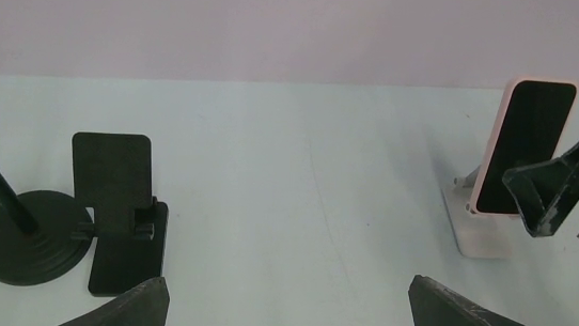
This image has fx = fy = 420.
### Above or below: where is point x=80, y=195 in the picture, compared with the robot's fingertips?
In the picture, point x=80, y=195 is above the robot's fingertips.

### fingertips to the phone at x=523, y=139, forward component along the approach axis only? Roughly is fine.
Approximately 10 inches.

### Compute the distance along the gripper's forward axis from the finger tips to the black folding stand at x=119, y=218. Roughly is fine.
7 inches or so.

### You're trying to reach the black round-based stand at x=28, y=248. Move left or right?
That's left.

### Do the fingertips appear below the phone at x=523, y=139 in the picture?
Yes.

